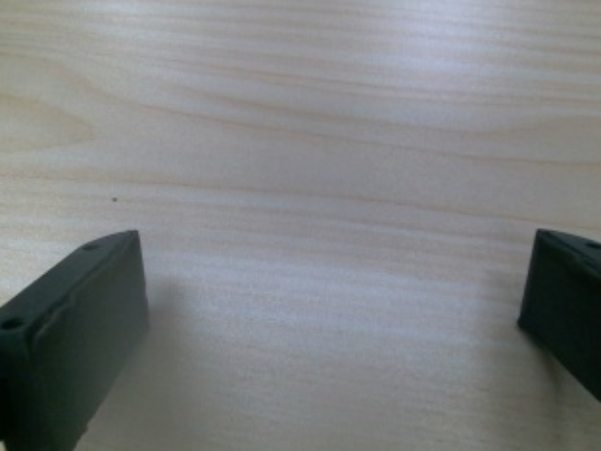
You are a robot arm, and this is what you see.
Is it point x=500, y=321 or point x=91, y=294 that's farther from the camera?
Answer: point x=500, y=321
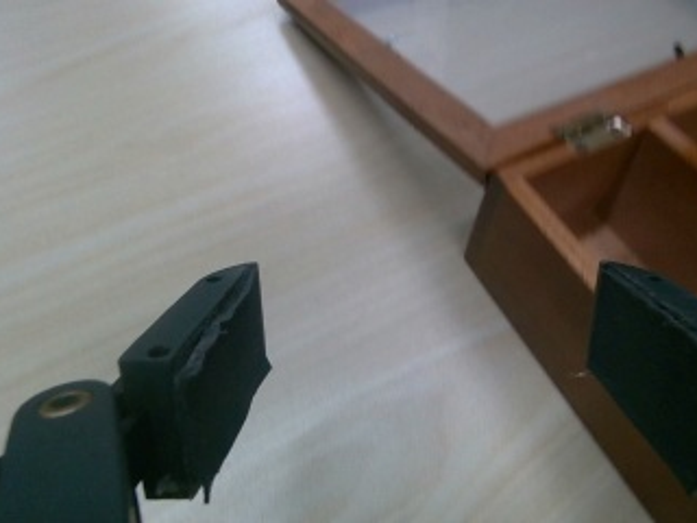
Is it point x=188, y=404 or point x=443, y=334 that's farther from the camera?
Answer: point x=443, y=334
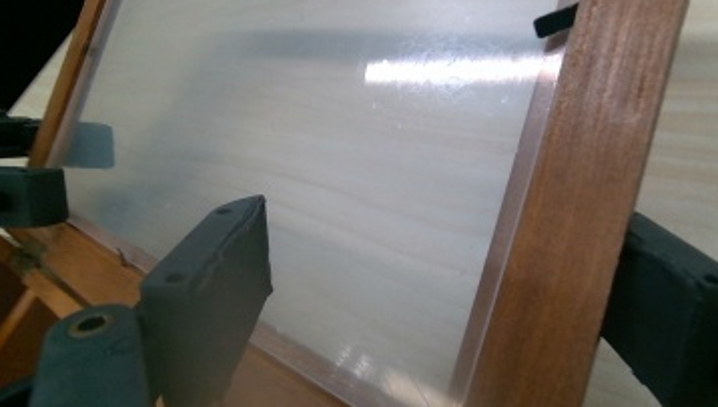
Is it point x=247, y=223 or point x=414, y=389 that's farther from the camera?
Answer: point x=414, y=389
